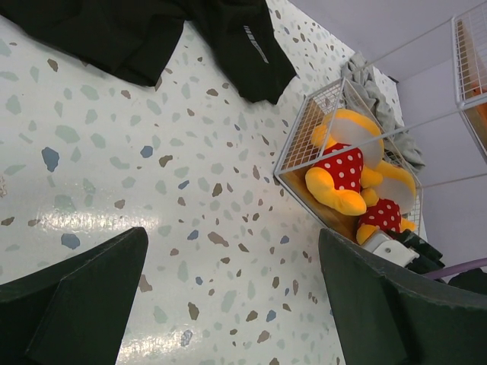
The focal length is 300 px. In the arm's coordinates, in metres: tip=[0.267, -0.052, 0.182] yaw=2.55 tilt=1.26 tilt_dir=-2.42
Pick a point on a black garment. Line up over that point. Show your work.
Black garment: at (127, 37)
Going straight down, the gripper lands at: (121, 257)
Error right in the picture ≈ -0.033 m, ignoring height (the point only appears right of the landing spot because of the viewpoint)
Error up in the picture ≈ 0.220 m
Picture right, in the arm's axes = (cos(yaw), sin(yaw)) = (cos(2.55), sin(2.55)) = (-0.830, 0.558)
Picture up, in the arm's axes = (-sin(yaw), cos(yaw)) = (-0.558, -0.830)
Move = error right × picture right + error up × picture up = -0.033 × (-0.830, 0.558) + 0.220 × (-0.558, -0.830) = (-0.095, -0.201) m
Goal = tip + move = (0.267, -0.052) + (-0.095, -0.201) = (0.172, -0.253) m
Distance to move = √((-0.095)² + (-0.201)²) = 0.222 m
Already lined up (within 0.02 m)? 0.222 ≥ 0.02, so no
